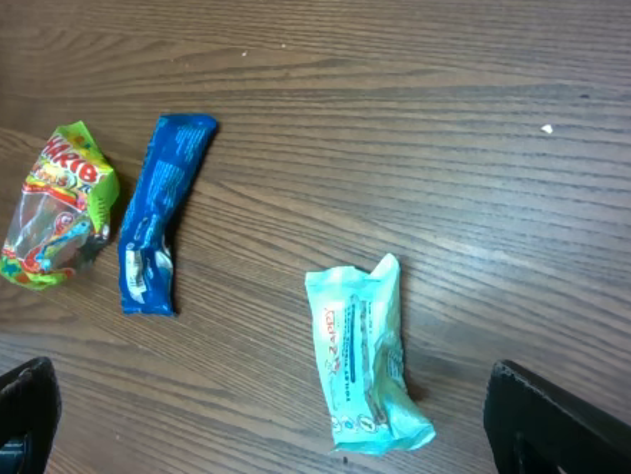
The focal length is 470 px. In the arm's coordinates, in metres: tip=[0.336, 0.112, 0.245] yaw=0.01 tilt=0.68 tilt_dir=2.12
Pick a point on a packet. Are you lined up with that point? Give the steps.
Packet: pixel (379, 424)
Where the gripper would land if lowered straight down: (408, 311)
Error right in the picture ≈ -0.014 m
Error up in the picture ≈ -0.065 m
Picture right, in the arm's axes = (cos(yaw), sin(yaw)) = (cos(0.01), sin(0.01)) = (1.000, 0.010)
Picture up, in the arm's axes = (-sin(yaw), cos(yaw)) = (-0.010, 1.000)
Move = error right · picture right + error up · picture up = -0.014 · (1.000, 0.010) + (-0.065) · (-0.010, 1.000) = (-0.013, -0.065) m
Goal = tip + move = (0.336, 0.112) + (-0.013, -0.065) = (0.323, 0.047) m
Length of the move = √((-0.013)² + (-0.065)²) = 0.066 m
Lined up (within 0.02 m)? 0.066 ≥ 0.02, so no
